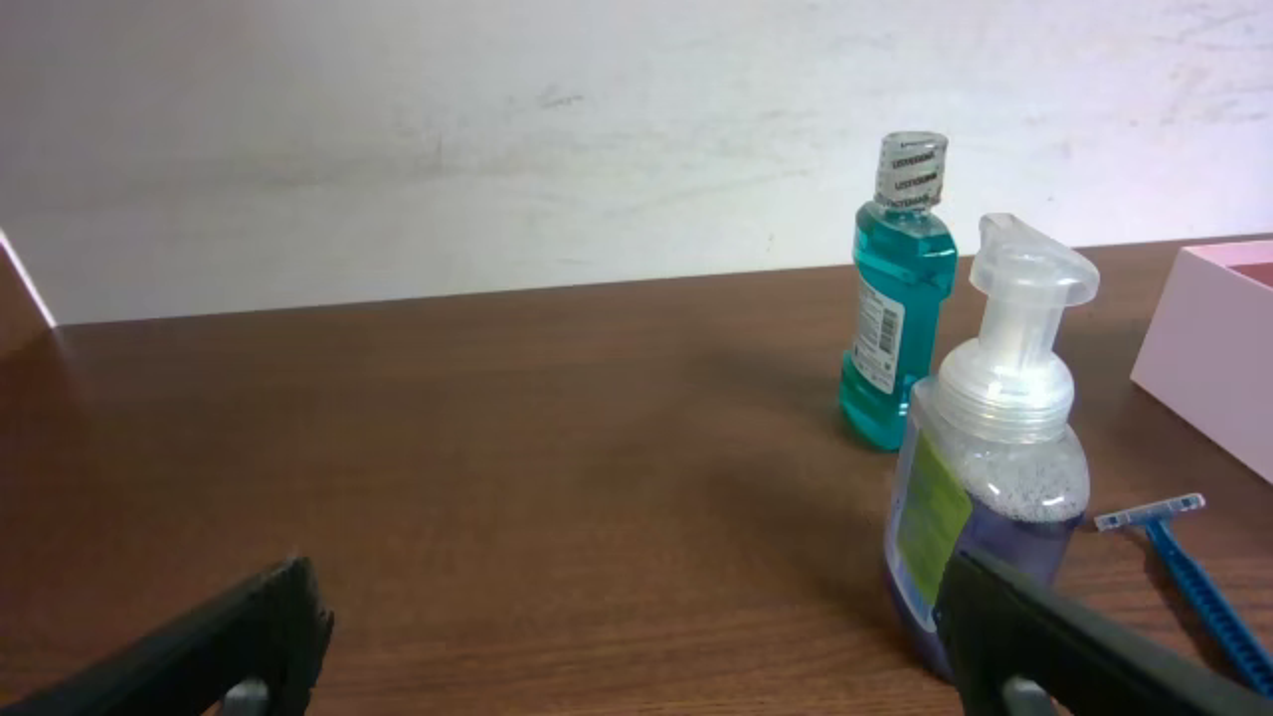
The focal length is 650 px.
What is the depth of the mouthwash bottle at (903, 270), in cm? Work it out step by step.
Actual span ≈ 17.7 cm
Edges: (887, 448), (916, 132)
Span in the image = √((916 - 887)² + (448 - 132)²) = 317 px
Depth = focal length × actual span / span in the image = 650 × 17.7 / 317 = 36.3 cm
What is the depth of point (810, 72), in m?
0.549
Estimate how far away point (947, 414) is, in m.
0.239
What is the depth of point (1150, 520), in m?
0.316
